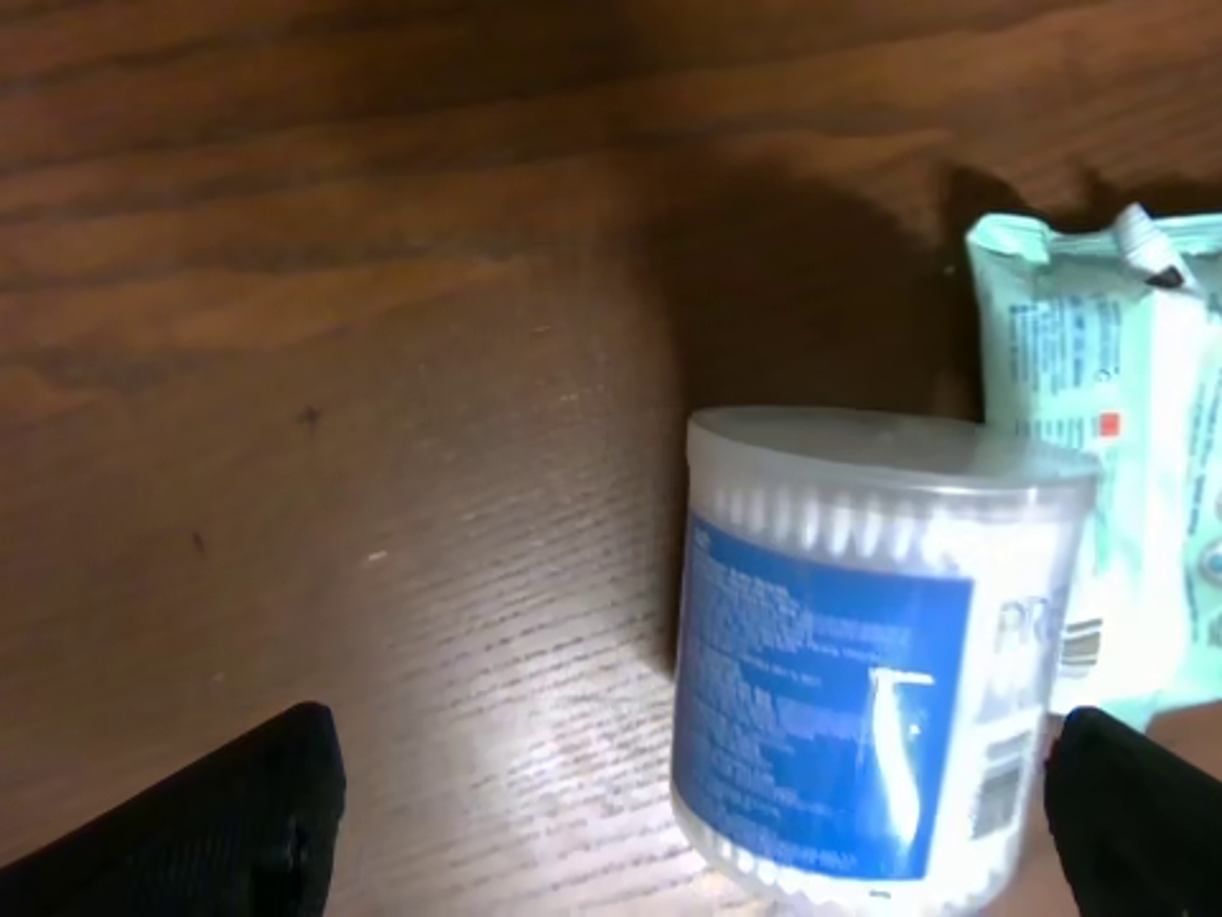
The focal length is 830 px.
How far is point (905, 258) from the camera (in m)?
0.20
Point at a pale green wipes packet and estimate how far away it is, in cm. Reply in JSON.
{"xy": [1136, 309], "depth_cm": 18.0}
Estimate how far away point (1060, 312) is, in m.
0.18
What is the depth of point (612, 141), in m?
0.18
